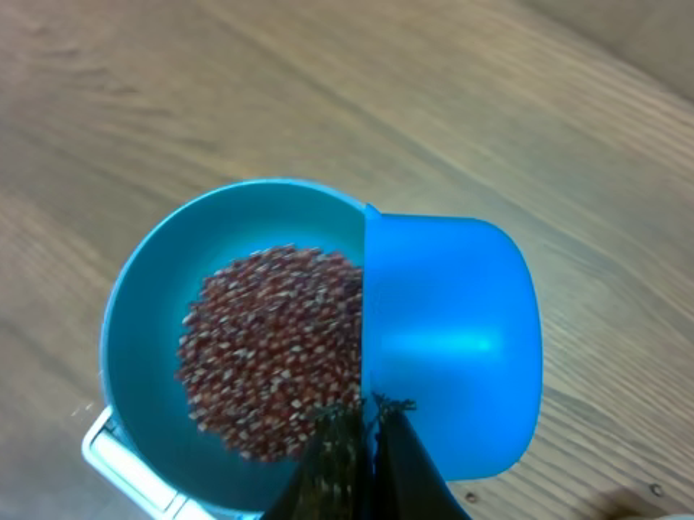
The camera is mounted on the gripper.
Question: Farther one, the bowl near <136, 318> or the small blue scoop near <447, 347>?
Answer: The bowl, by depth.

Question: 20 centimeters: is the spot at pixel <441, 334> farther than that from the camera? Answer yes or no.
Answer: no

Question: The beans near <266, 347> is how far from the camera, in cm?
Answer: Estimated at 28.1 centimeters.

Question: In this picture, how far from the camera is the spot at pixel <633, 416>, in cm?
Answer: 31.5 centimeters.

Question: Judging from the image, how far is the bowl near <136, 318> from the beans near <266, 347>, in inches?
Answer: About 2.8 inches, straight-line.

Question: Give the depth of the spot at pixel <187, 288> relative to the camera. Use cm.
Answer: It's 29.4 centimeters away.

